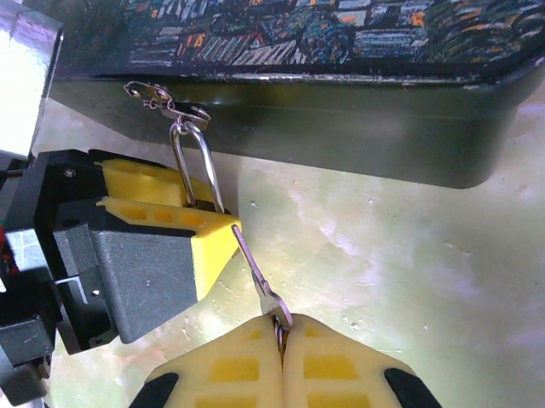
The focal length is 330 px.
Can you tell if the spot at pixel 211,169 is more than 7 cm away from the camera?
Yes
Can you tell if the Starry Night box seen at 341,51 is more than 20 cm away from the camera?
No
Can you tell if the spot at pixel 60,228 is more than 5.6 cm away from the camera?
Yes
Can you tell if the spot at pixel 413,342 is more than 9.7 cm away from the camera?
Yes
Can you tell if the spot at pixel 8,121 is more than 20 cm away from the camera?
No
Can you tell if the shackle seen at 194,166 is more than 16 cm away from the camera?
Yes
